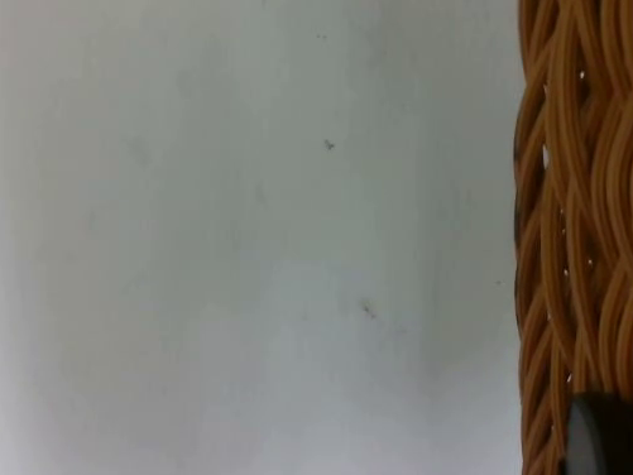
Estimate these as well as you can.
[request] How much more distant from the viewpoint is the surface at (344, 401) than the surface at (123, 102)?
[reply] 3.6 cm
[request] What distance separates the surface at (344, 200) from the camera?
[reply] 25.6 cm
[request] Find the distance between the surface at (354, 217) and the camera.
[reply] 25.8 cm
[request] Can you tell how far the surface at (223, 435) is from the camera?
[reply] 24.8 cm
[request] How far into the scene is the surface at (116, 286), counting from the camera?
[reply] 23.0 cm
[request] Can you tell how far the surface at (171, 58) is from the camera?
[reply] 23.3 cm
